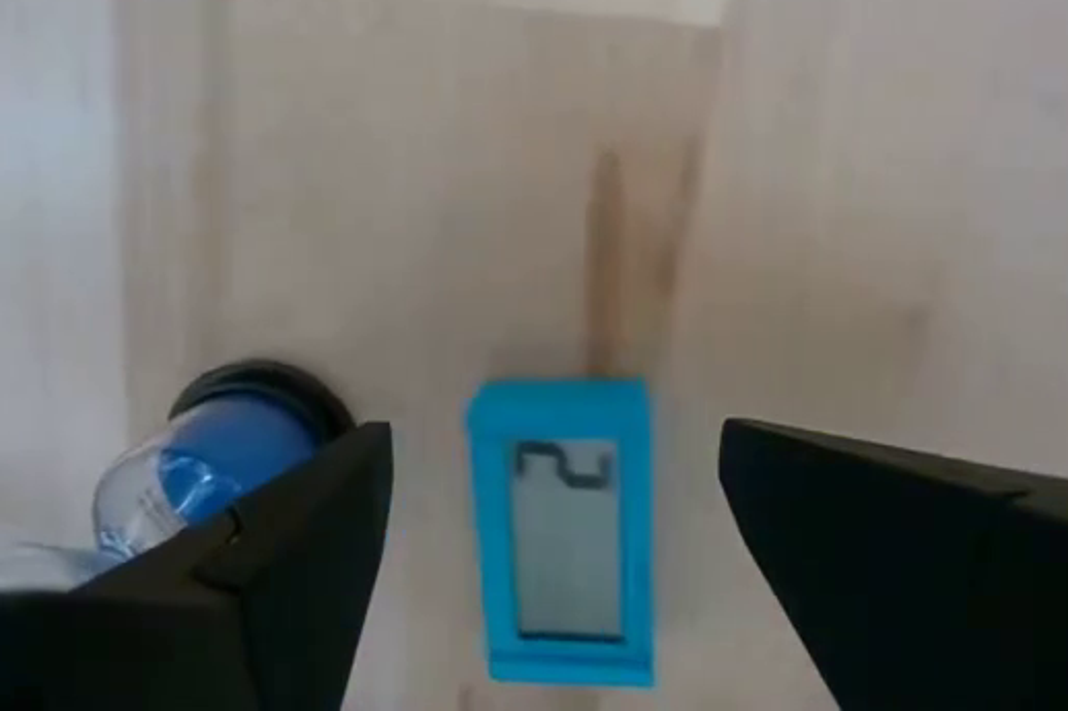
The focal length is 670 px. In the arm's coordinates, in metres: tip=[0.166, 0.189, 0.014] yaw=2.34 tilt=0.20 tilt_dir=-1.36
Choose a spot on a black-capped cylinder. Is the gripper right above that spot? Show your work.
Black-capped cylinder: pixel (238, 433)
Where the gripper would land: (577, 419)
Error right in the picture ≈ -0.062 m
Error up in the picture ≈ -0.002 m
Picture right, in the arm's axes = (cos(yaw), sin(yaw)) = (cos(2.34), sin(2.34)) = (-0.696, 0.718)
Picture up, in the arm's axes = (-sin(yaw), cos(yaw)) = (-0.718, -0.696)
Move = error right × picture right + error up × picture up = -0.062 × (-0.696, 0.718) + (-0.002) × (-0.718, -0.696) = (0.045, -0.043) m
New position = tip + move = (0.166, 0.189) + (0.045, -0.043) = (0.211, 0.146) m
Distance to move = √(0.045² + (-0.043)²) = 0.062 m
Lined up (within 0.02 m)? 0.062 ≥ 0.02, so no
